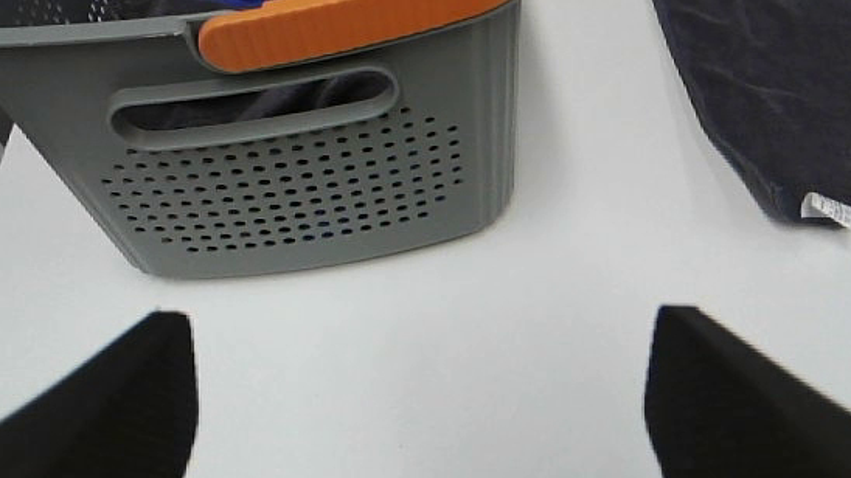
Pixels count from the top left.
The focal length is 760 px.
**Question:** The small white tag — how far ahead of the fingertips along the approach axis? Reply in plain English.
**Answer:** 10.3 in from the fingertips.

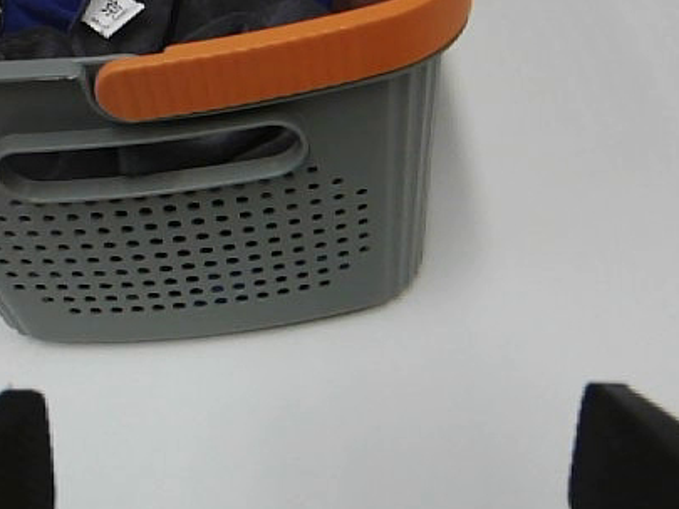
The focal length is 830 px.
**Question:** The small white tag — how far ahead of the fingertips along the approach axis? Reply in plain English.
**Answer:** 13.8 in from the fingertips.

